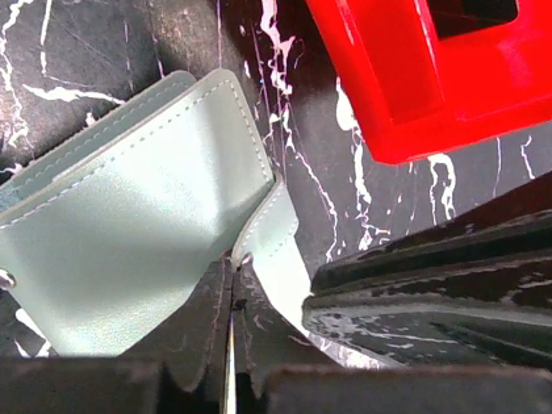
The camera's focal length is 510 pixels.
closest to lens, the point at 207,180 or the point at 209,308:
the point at 209,308
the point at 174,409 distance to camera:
4 centimeters
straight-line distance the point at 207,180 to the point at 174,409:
11 centimeters
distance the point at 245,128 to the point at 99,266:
6 centimeters
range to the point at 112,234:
13 centimeters
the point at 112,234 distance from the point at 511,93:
12 centimeters
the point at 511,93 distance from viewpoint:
16 centimeters
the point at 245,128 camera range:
15 centimeters
